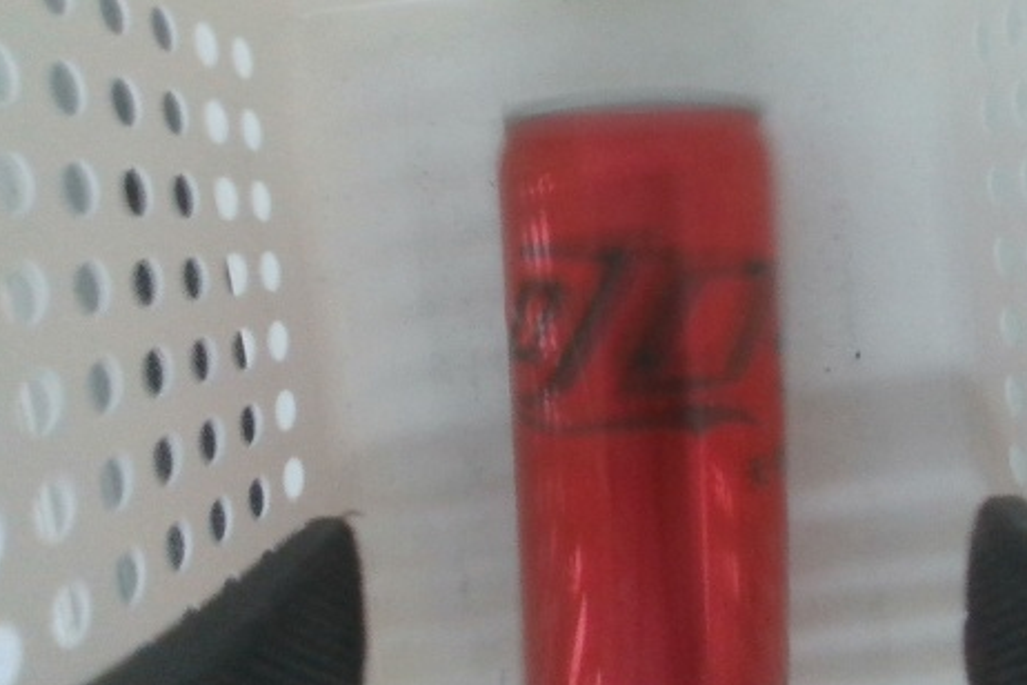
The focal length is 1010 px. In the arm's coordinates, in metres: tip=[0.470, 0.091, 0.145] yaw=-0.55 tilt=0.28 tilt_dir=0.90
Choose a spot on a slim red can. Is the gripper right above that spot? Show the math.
Slim red can: pixel (639, 417)
Going straight down, the gripper lands at: (640, 469)
Gap right in the image ≈ 0.000 m
Gap up in the image ≈ 0.009 m
Image right, in the arm's axes = (cos(yaw), sin(yaw)) = (cos(-0.55), sin(-0.55)) = (0.853, -0.523)
Image up, in the arm's axes = (-sin(yaw), cos(yaw)) = (0.523, 0.853)
Move = gap right × image right + gap up × image up = 0.000 × (0.853, -0.523) + 0.009 × (0.523, 0.853) = (0.005, 0.008) m
New position = tip + move = (0.470, 0.091) + (0.005, 0.008) = (0.475, 0.099) m
Distance to move = √(0.005² + 0.008²) = 0.009 m
Lined up (within 0.02 m)? 0.009 < 0.02, so yes
